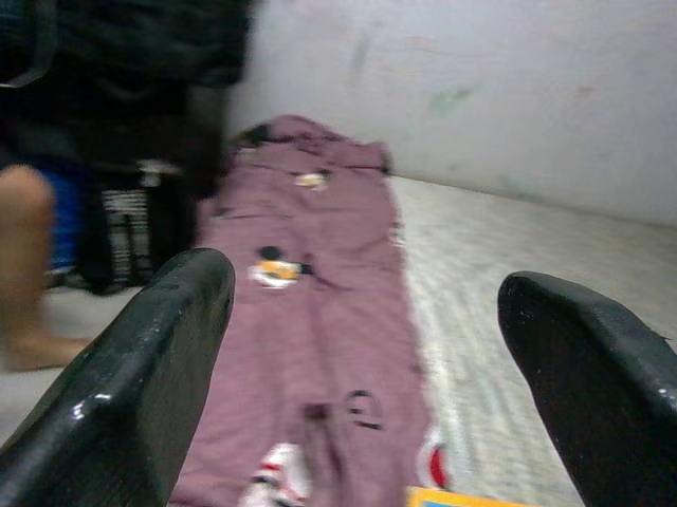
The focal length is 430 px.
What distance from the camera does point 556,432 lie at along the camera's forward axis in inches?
3.15

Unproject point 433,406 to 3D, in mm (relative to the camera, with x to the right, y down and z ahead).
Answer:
(133, 220, 605)

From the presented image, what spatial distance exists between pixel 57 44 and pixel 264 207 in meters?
0.555

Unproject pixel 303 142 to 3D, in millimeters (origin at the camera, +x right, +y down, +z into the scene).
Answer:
(-113, -340, 1340)

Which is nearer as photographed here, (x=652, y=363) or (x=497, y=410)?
(x=652, y=363)

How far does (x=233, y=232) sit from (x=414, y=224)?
0.488 metres

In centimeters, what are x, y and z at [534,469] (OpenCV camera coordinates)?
(25.0, 28.0, 54.4)

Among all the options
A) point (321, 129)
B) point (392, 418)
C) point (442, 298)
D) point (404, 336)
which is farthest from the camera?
point (321, 129)

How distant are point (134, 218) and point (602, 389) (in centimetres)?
127.2

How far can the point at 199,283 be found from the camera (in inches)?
3.20

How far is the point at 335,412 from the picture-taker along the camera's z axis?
1.434ft

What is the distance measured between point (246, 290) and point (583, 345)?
0.700 m

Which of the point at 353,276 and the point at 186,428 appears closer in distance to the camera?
the point at 186,428

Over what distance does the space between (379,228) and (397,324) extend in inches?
13.61

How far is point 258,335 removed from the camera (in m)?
0.642

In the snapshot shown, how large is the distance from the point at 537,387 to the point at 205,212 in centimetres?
125.8

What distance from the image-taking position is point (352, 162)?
4.366 ft

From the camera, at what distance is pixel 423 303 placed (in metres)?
0.824

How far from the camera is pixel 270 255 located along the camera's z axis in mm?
848

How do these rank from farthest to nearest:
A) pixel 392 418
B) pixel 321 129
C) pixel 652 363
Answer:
pixel 321 129
pixel 392 418
pixel 652 363

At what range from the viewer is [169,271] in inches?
3.31

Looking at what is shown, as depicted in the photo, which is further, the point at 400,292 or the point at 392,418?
the point at 400,292

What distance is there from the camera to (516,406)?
25.01 inches
